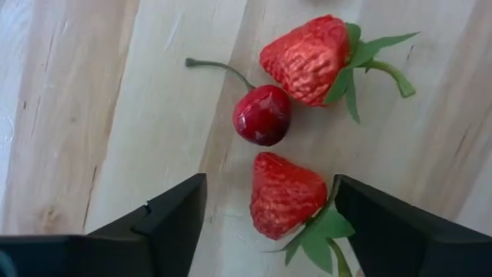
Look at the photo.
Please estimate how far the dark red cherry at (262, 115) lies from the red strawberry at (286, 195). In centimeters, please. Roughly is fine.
Approx. 3 centimeters.

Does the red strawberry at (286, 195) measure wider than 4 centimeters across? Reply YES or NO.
NO.

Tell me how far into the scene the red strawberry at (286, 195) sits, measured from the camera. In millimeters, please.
Approx. 94 millimeters.

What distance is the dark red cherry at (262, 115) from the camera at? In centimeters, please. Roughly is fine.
Approx. 10 centimeters.

